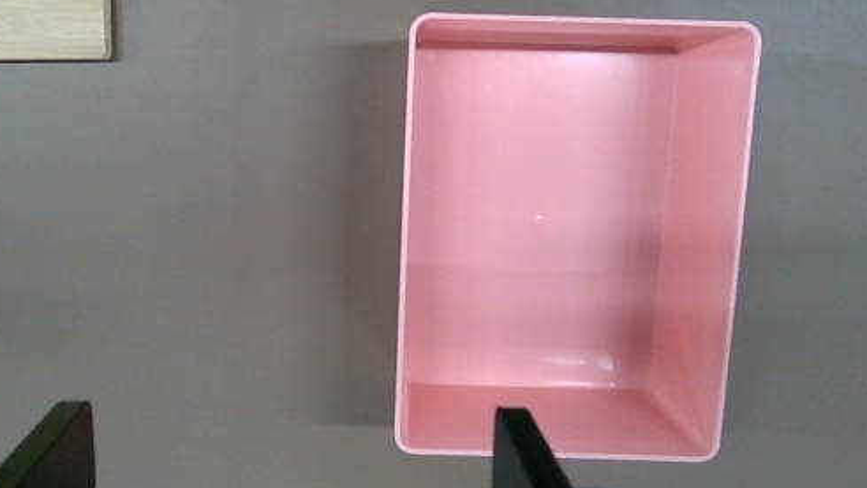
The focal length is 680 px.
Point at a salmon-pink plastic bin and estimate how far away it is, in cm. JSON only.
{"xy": [573, 231], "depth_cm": 58.3}
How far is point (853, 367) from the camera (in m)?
0.593
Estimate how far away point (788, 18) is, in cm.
55.7
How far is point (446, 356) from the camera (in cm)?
59.8
